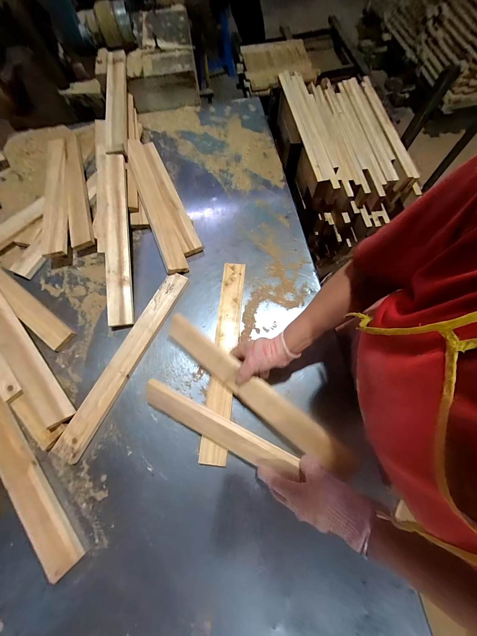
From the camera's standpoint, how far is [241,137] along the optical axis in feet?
2.971

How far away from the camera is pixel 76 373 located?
1.941ft

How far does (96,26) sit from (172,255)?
1008 mm

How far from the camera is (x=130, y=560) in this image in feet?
1.529

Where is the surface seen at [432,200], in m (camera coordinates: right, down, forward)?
(0.185, -0.112, 0.223)

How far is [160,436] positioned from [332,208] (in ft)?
2.729

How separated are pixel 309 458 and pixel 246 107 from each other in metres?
1.264

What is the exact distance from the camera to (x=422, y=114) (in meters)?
1.055

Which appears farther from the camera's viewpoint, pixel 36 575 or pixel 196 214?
pixel 196 214

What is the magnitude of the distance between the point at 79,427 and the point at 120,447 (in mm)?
101

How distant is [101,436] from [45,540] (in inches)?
7.71

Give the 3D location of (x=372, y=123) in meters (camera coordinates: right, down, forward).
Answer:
(0.454, -0.659, 0.793)

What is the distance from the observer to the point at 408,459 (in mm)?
233

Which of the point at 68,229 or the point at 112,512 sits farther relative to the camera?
the point at 68,229

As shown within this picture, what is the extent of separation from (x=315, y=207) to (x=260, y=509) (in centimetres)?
85.3

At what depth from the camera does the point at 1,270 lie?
0.698 m

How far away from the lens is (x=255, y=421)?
1.772 ft

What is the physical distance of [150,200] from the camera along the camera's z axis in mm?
729

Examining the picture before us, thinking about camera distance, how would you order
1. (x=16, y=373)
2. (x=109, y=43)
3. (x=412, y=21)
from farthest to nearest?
(x=412, y=21) → (x=109, y=43) → (x=16, y=373)

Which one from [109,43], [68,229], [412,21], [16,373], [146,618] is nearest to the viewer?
[146,618]

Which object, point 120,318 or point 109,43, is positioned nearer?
point 120,318

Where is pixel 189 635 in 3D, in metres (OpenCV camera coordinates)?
(-0.089, 0.581, 0.428)

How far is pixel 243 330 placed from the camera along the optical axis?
0.614 m
